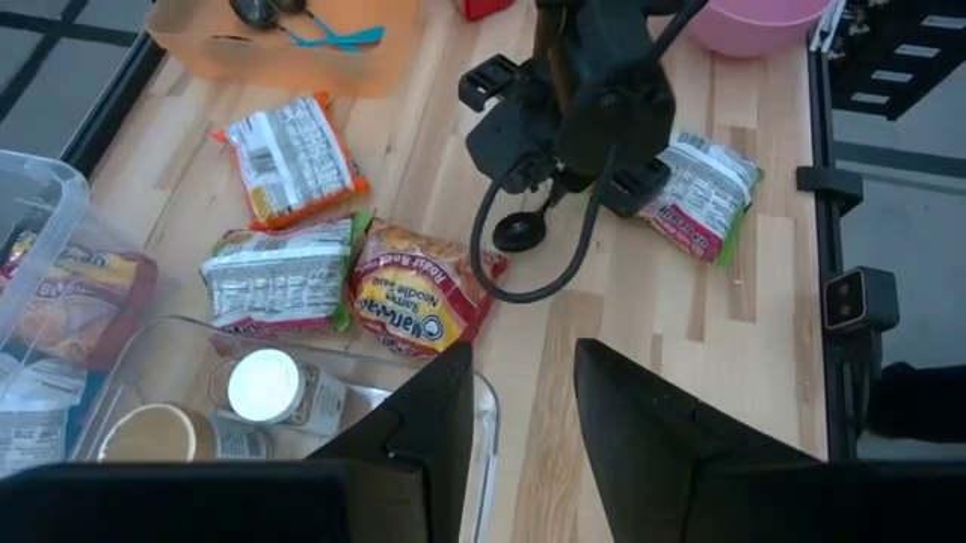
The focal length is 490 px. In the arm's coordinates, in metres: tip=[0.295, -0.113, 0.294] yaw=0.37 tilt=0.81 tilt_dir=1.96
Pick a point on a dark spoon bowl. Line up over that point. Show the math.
Dark spoon bowl: at (515, 231)
Going straight down, the gripper lands at: (511, 475)
Gap right in the picture: about 0.009 m
Gap up in the picture: about 0.199 m
Picture right, in the arm's axes = (cos(yaw), sin(yaw)) = (cos(0.37), sin(0.37)) = (0.932, 0.362)
Picture up, in the arm's axes = (-sin(yaw), cos(yaw)) = (-0.362, 0.932)
Move = gap right * picture right + gap up * picture up = 0.009 * (0.932, 0.362) + 0.199 * (-0.362, 0.932) = (-0.064, 0.189) m
New position = tip + move = (0.295, -0.113) + (-0.064, 0.189) = (0.231, 0.076) m
Length of the move = sqrt((-0.064)^2 + 0.189^2) = 0.200 m
Already lined up (within 0.02 m)? 0.200 >= 0.02, so no
